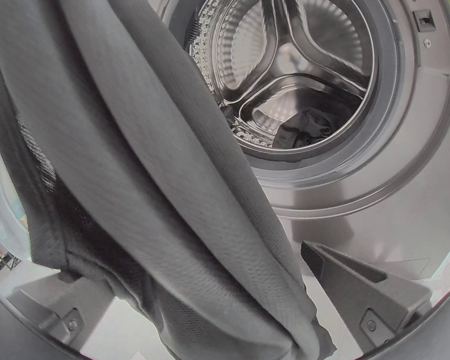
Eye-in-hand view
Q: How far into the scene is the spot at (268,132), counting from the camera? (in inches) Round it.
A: 20 in
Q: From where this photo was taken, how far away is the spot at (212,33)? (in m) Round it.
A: 0.39 m
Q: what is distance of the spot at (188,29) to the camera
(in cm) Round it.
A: 20 cm
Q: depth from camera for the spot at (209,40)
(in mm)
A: 401 mm
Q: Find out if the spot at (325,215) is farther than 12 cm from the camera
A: yes
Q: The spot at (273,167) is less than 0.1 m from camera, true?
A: no
